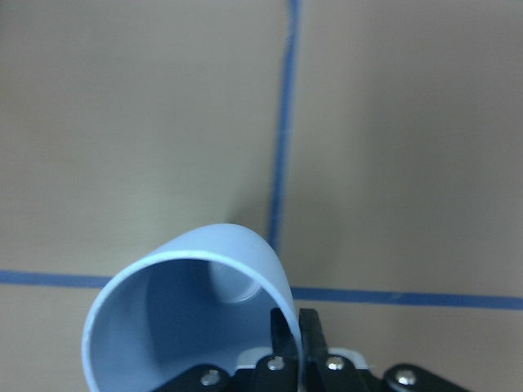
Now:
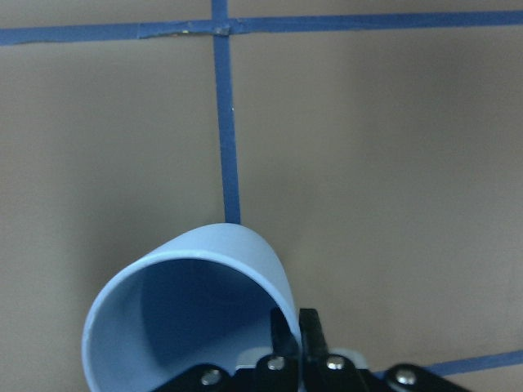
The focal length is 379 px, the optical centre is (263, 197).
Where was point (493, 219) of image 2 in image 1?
out of view
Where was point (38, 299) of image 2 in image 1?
[408, 200]
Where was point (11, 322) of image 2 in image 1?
[385, 214]
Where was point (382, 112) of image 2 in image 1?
out of view
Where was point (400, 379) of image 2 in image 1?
on the gripper
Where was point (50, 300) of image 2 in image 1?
[416, 203]
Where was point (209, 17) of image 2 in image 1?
out of view
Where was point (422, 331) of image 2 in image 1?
out of view
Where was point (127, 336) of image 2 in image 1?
moved
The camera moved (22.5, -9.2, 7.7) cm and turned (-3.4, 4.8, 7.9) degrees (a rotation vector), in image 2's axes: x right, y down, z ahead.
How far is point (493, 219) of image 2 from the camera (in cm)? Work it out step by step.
Match in image 1: out of view, so can't triangulate
Depth: about 26.0 cm
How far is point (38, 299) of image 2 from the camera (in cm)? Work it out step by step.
Match in image 1: (408, 200)
Lens distortion: small
Corrected for the turn = (408, 200) rotated by (3.4, -4.8, -7.9) degrees = (371, 160)
Disparity in x = 371 - 38 = 333 px
Pixels from centre = 371 - 263 = 108 px
Depth = (focal length * move right - pixels from centre * move ahead) / disparity = (379 * 22.5 - 108 * 7.7) / 333 = (8527.5 - 831.6) / 333 = 7695.9 / 333 = 23.1 cm
